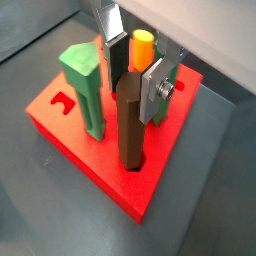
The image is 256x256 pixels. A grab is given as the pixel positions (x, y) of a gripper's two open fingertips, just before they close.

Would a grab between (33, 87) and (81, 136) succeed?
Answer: No

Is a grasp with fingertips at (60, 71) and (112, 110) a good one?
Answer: Yes

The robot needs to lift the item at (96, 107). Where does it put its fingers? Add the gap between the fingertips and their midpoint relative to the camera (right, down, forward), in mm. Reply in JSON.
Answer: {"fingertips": [[57, 92], [110, 77]], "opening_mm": 63, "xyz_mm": [-47, -38, 184]}

